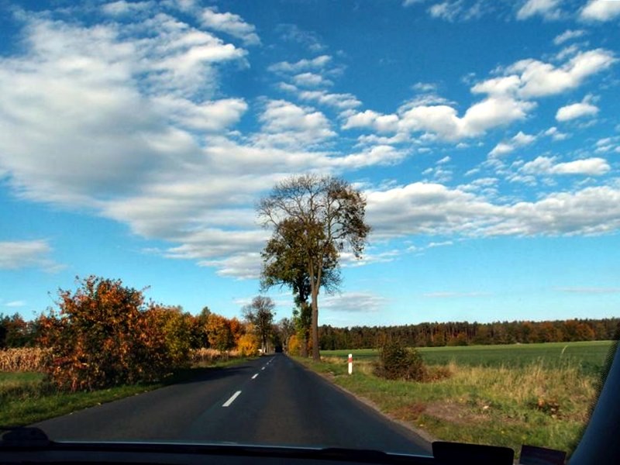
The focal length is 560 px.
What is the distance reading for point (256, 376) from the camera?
26.3 metres

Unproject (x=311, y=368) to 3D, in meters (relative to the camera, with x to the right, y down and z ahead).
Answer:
(0.07, 8.69, 35.53)

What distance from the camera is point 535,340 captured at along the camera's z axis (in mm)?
74938

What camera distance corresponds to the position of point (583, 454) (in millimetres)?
2230

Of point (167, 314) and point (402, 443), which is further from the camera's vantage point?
point (167, 314)

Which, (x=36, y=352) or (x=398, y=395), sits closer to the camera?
(x=398, y=395)

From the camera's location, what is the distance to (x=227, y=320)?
77.4 metres

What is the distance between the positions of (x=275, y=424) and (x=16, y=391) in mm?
11077

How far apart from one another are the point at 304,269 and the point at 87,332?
87.2 ft

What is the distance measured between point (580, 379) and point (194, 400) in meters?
10.3

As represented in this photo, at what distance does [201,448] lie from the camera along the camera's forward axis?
395 centimetres

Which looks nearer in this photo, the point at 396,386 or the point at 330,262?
the point at 396,386

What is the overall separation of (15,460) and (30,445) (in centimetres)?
28

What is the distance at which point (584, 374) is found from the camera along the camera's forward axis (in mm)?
14969

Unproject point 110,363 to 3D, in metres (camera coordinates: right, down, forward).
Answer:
(-7.14, 4.70, 19.91)

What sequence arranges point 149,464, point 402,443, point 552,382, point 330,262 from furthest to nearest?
1. point 330,262
2. point 552,382
3. point 402,443
4. point 149,464

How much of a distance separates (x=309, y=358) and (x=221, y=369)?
658 inches

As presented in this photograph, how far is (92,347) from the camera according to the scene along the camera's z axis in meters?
19.5

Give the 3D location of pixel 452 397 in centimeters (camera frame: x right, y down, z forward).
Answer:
(351, 409, 1373)

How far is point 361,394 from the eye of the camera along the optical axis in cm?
1723

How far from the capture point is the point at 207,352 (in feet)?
174

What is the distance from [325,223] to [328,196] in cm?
207

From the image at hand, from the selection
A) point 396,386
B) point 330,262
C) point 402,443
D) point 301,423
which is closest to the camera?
point 402,443
